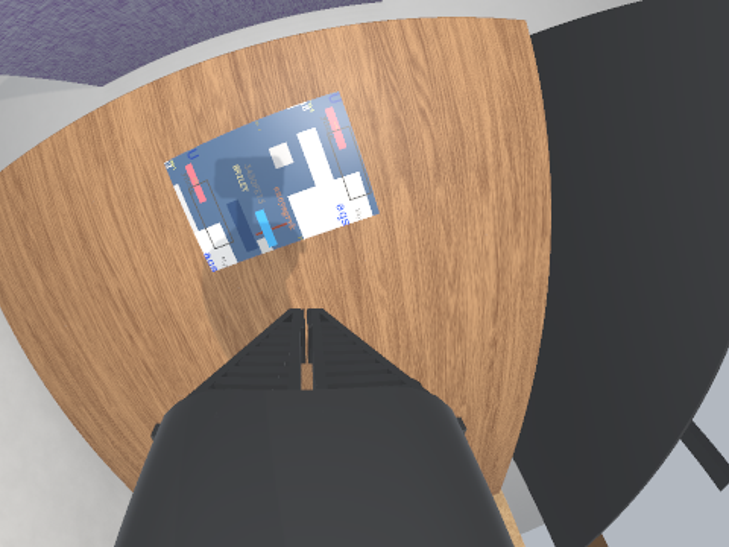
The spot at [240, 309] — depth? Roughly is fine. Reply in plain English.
Maybe 46 centimetres.
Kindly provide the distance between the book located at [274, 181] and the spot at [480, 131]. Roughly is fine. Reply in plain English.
Roughly 28 centimetres.
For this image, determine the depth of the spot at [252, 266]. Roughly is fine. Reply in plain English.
That's 44 centimetres.
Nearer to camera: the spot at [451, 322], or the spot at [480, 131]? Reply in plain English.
The closer one is the spot at [480, 131].
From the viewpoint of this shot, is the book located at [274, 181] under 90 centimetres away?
yes
